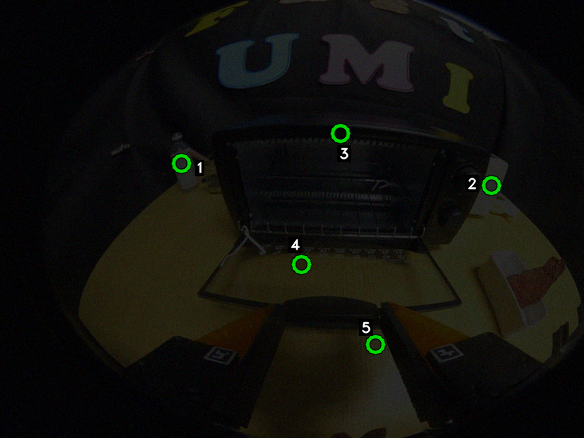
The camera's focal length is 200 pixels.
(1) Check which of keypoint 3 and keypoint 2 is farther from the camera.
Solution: Keypoint 2.
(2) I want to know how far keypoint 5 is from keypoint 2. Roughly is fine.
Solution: 16 inches.
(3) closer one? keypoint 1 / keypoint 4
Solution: Keypoint 4.
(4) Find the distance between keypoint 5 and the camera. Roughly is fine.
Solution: 6 inches.
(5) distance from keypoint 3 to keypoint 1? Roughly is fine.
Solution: 18 inches.
